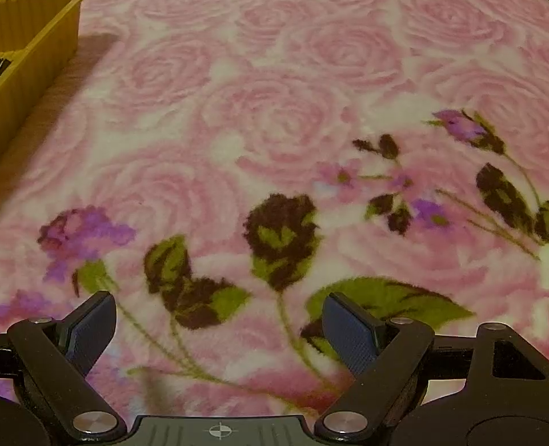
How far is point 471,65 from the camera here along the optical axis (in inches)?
12.15

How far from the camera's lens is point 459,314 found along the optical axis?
0.187 metres

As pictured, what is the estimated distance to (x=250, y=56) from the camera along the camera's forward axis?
334 mm

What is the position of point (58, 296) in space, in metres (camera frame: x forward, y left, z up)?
(0.201, 0.112, -0.040)

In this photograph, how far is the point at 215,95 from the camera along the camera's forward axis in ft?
0.995

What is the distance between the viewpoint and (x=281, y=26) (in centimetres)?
36.5

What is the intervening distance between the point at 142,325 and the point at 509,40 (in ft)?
1.267

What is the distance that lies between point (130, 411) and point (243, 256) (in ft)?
0.308

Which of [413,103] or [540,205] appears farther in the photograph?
[413,103]

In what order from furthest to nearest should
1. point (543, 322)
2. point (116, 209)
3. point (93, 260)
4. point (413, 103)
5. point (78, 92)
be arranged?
point (78, 92)
point (413, 103)
point (116, 209)
point (93, 260)
point (543, 322)

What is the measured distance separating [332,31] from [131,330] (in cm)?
30.3

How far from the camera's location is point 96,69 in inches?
13.40

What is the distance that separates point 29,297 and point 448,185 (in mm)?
244

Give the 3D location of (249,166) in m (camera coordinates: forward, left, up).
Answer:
(0.256, 0.015, 0.034)

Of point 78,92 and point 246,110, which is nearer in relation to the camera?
point 246,110

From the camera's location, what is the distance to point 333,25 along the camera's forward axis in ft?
1.181

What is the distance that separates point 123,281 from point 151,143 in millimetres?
108

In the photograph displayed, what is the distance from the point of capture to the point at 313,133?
0.890 ft

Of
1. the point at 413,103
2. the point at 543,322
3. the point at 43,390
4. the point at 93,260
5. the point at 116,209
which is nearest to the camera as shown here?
the point at 43,390

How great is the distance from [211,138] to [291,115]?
0.057m

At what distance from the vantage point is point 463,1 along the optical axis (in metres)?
0.384

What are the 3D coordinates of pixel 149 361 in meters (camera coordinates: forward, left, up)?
(0.181, 0.055, -0.063)

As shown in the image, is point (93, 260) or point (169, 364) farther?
point (93, 260)
